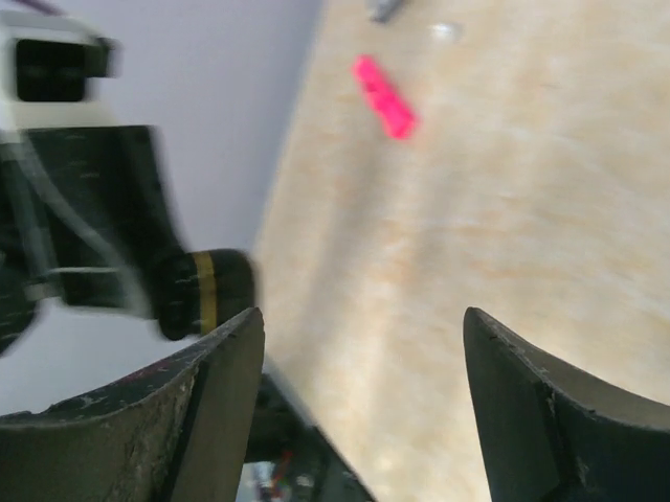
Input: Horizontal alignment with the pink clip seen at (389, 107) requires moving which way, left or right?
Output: right
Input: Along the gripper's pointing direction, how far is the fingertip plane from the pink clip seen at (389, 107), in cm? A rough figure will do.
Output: 35
